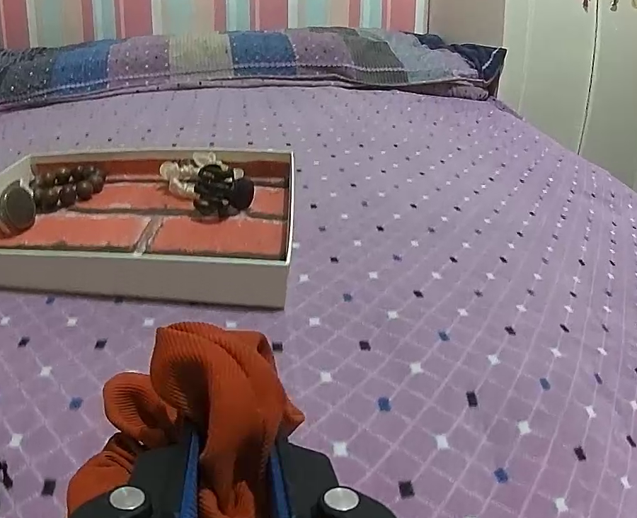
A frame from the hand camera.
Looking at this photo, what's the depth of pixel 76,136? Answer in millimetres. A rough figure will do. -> 639 millimetres
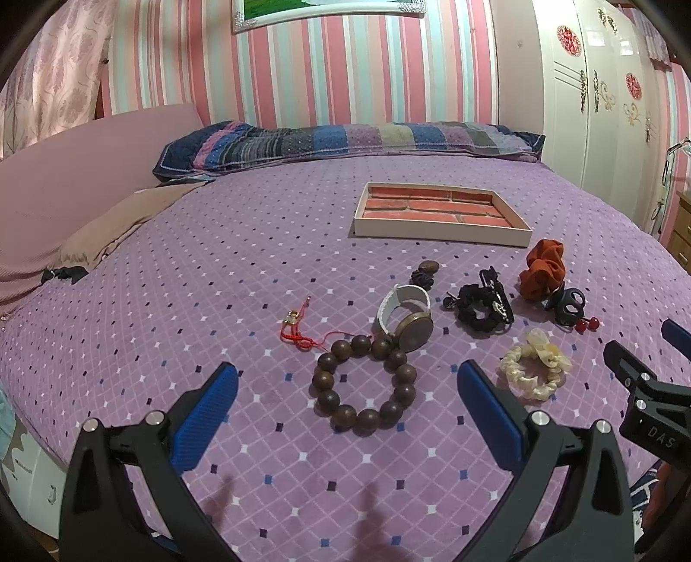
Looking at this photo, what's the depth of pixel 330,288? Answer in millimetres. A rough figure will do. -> 348 millimetres
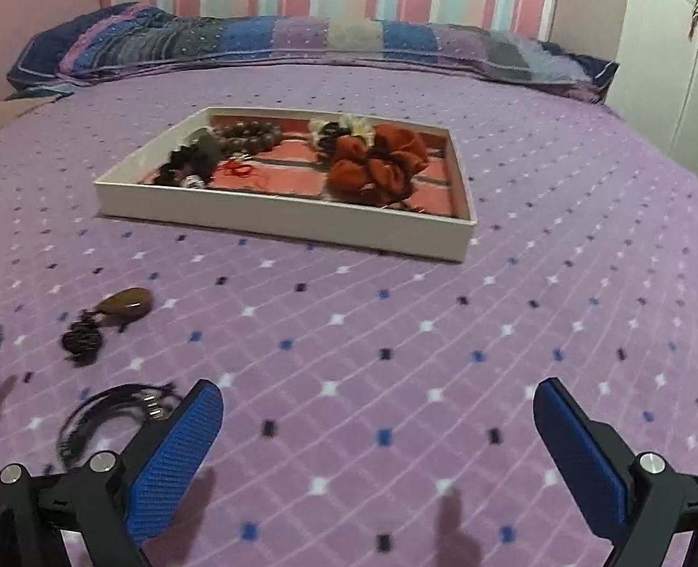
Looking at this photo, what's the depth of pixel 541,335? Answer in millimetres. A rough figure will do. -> 219 millimetres
